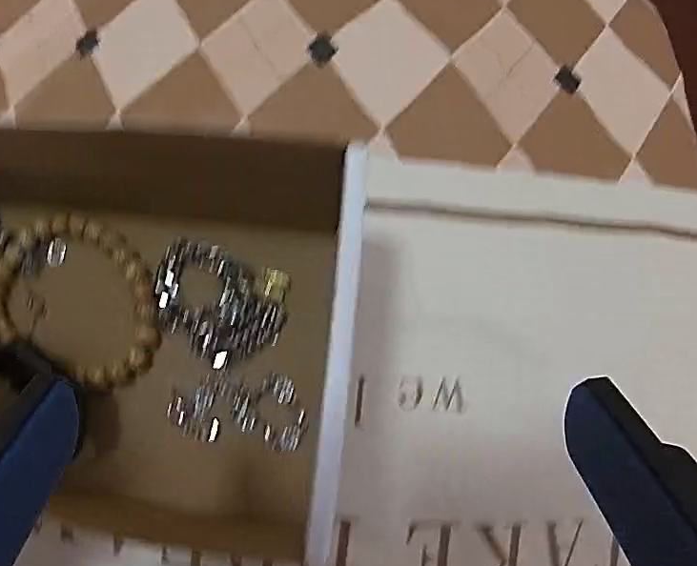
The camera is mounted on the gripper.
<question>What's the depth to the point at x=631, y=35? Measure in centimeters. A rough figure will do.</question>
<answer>27 cm</answer>
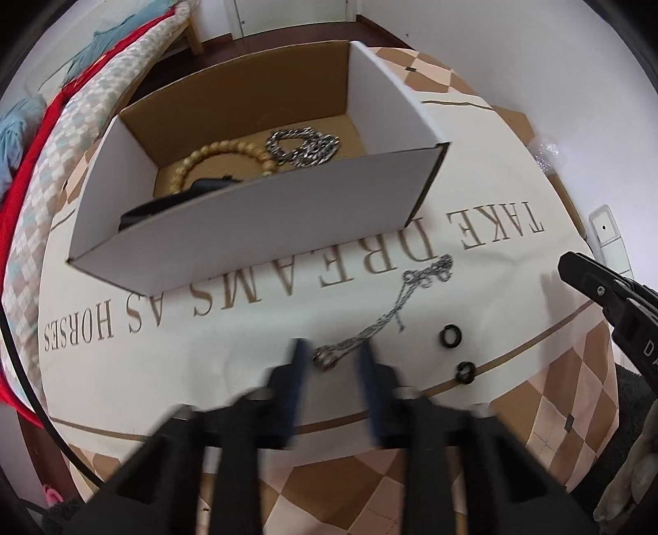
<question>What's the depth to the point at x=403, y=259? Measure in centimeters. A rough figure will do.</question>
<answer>14 cm</answer>
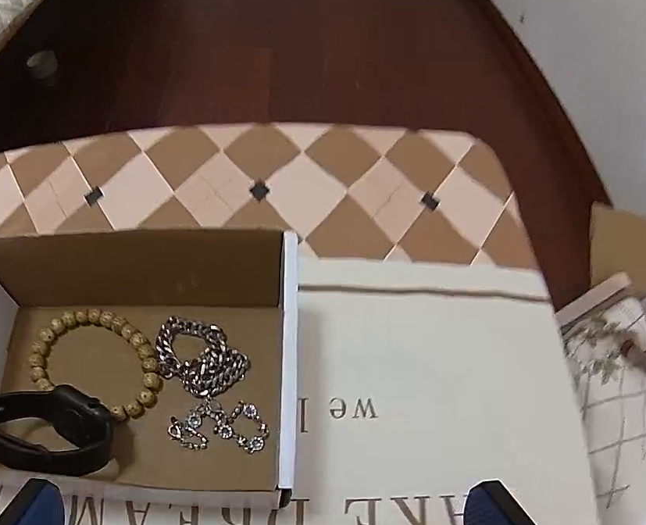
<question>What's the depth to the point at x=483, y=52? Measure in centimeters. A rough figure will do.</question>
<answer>136 cm</answer>
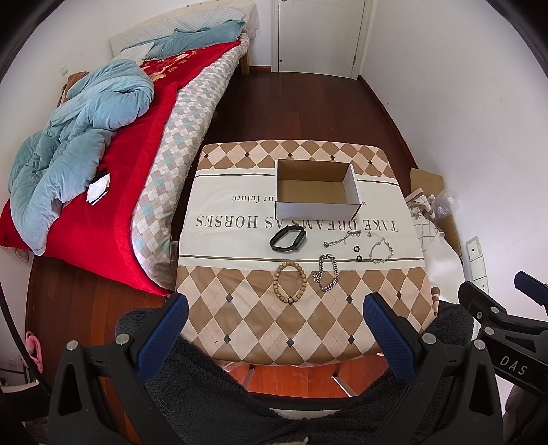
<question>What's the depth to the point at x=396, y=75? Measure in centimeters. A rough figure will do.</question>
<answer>107 cm</answer>
